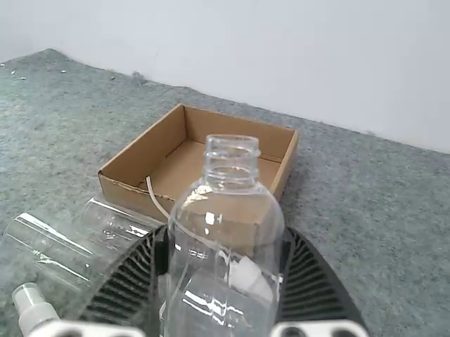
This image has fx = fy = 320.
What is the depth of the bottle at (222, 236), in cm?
11.9
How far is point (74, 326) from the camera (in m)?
0.070
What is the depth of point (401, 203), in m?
0.343
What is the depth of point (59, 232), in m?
0.294
